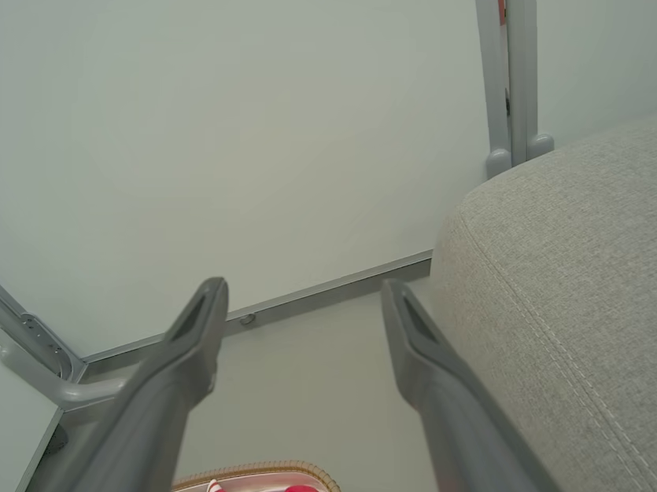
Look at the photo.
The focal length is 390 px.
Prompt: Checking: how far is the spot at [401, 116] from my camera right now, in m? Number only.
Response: 0.625

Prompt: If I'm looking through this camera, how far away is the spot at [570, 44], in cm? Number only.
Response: 59.5

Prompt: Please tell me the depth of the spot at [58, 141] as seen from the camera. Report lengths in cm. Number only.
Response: 57.2

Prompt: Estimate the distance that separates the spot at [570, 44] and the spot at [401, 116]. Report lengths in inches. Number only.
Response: 10.2

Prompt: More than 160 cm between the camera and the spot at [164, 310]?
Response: No

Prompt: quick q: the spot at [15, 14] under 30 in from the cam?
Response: Yes

